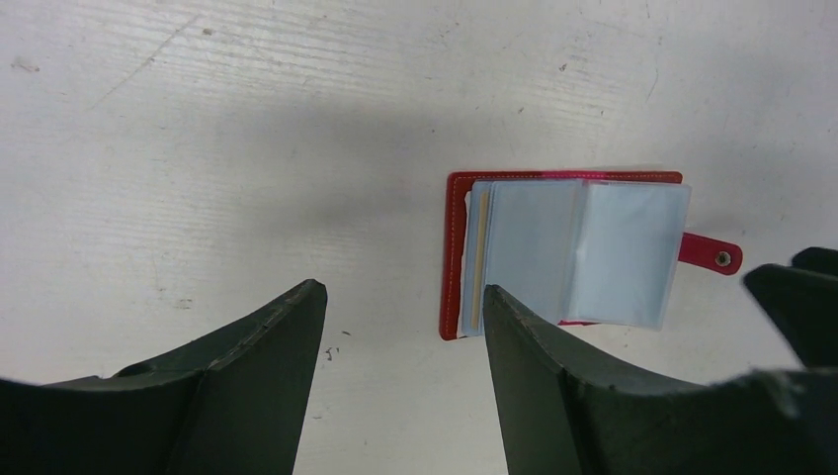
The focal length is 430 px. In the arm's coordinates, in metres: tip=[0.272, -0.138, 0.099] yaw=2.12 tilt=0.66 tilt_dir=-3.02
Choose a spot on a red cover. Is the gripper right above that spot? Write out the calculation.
Red cover: at (713, 254)
Spot straight below the gripper: (358, 227)
Offset right in the picture ≈ 0.234 m
Offset up in the picture ≈ -0.029 m
Picture right, in the arm's axes = (cos(yaw), sin(yaw)) = (cos(2.12), sin(2.12)) = (-0.522, 0.853)
Picture up, in the arm's axes = (-sin(yaw), cos(yaw)) = (-0.853, -0.522)
Move = offset right × picture right + offset up × picture up = 0.234 × (-0.522, 0.853) + (-0.029) × (-0.853, -0.522) = (-0.097, 0.215) m
Goal = tip + move = (0.272, -0.138) + (-0.097, 0.215) = (0.175, 0.077) m
Distance to move = √((-0.097)² + 0.215²) = 0.236 m
Lined up (within 0.02 m)? 0.236 ≥ 0.02, so no
